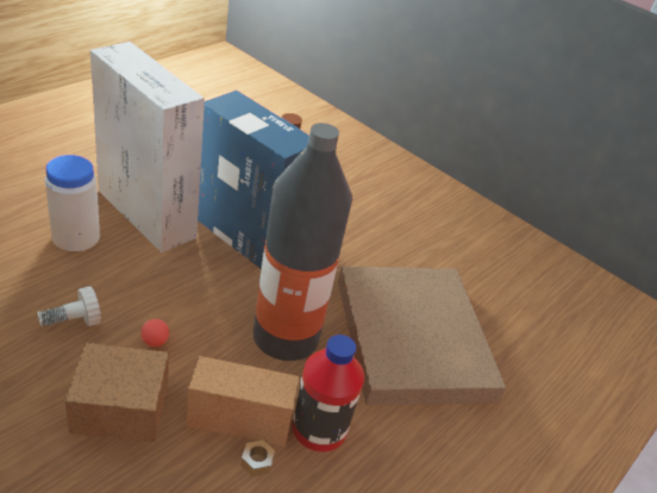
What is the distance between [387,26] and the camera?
123.8 centimetres

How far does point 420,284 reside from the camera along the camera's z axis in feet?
3.244

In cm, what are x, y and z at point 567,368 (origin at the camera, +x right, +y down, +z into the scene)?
(32.4, 16.6, 95.6)

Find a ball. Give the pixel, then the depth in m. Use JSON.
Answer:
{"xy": [155, 332], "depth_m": 0.842}

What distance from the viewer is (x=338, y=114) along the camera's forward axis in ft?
4.521

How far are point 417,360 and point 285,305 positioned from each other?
0.187m

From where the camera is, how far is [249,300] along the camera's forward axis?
37.47 inches

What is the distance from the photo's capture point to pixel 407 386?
2.765 feet

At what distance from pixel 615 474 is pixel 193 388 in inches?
20.04

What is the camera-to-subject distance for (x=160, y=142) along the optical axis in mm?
882

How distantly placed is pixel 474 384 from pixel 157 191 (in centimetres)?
48.0

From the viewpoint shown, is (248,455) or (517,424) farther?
(517,424)

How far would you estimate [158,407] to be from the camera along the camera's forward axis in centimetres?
75.6

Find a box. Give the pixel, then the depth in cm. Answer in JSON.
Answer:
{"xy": [148, 143], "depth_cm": 90.5}

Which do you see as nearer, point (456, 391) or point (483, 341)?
point (456, 391)

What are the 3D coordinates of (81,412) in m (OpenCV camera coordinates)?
(-0.260, 0.175, 0.728)

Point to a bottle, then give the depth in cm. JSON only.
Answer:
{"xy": [327, 395], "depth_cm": 72.5}

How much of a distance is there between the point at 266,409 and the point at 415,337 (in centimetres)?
24.8

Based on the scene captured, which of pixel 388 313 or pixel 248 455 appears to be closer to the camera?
pixel 248 455

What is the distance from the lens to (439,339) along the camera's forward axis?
91.1cm
